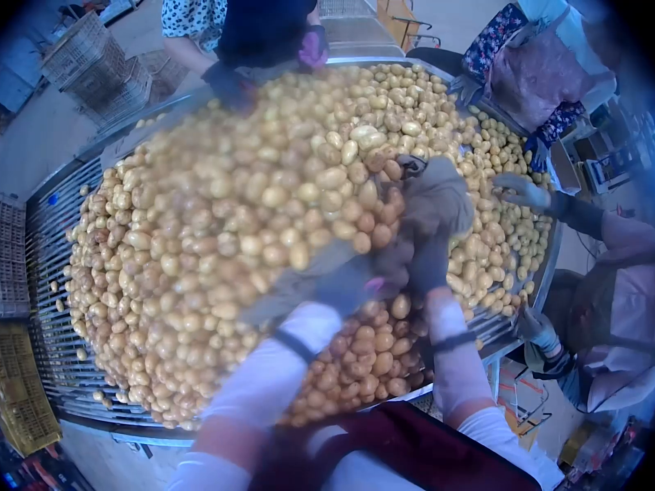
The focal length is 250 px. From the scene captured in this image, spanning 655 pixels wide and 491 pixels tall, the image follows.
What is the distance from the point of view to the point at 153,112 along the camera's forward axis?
55.0 centimetres

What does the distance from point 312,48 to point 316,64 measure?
49 millimetres

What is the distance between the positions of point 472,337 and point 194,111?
2.742 feet

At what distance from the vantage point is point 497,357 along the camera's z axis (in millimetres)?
505

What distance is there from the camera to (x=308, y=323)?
362mm

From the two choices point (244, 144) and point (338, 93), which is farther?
point (338, 93)

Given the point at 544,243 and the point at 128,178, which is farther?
the point at 544,243

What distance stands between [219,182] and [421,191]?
37.7 cm

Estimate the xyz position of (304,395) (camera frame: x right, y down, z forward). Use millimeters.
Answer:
(-47, 319, 467)

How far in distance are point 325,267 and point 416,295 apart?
204mm

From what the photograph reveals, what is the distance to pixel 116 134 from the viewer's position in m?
0.539

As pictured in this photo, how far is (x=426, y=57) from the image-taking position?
0.679 meters

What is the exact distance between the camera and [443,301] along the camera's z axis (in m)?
0.417

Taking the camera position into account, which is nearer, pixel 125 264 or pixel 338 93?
pixel 125 264

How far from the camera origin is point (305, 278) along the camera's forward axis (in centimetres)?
45.5

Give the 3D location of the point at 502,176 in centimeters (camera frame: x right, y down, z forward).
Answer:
(54.7, -21.7, 62.3)

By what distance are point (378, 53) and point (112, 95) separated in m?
1.591

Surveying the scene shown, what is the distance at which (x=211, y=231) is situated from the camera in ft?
1.435

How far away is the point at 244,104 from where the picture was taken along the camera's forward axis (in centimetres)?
51.9

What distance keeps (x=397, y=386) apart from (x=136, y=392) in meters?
0.653

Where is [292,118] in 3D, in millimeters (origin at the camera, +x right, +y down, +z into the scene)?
(-76, -290, 516)
